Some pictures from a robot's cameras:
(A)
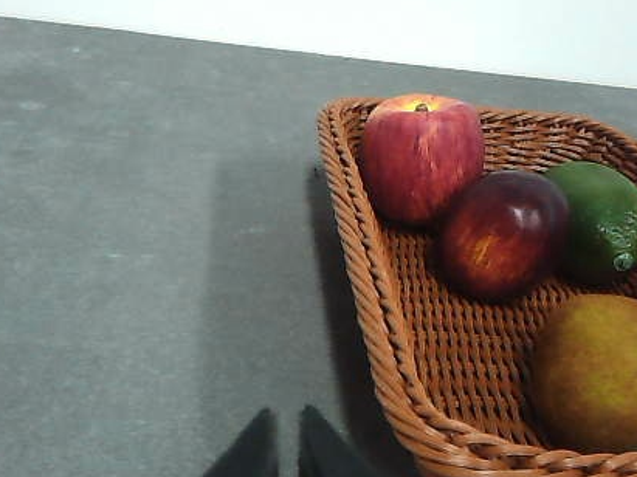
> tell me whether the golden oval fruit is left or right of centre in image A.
right
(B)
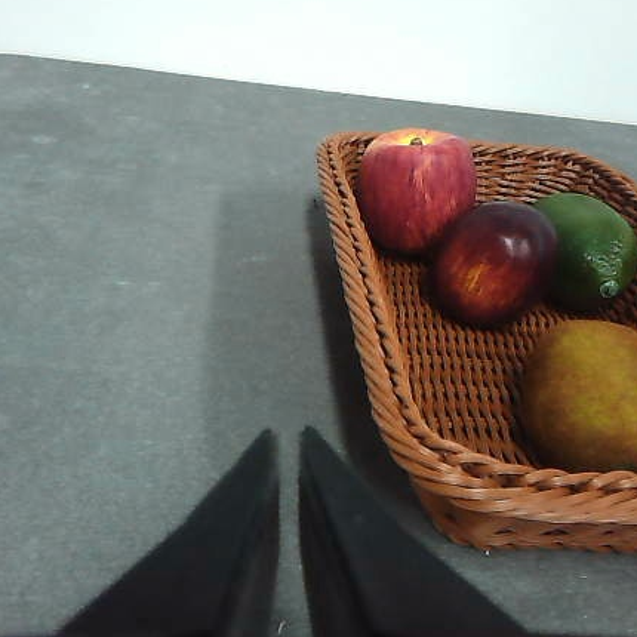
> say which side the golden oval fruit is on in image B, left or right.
right
